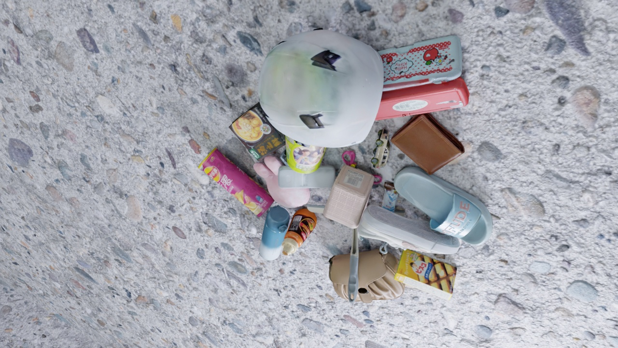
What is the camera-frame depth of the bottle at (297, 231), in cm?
114.4
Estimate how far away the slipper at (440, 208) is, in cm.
96.8
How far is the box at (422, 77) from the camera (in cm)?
84.2
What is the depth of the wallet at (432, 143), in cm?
91.6
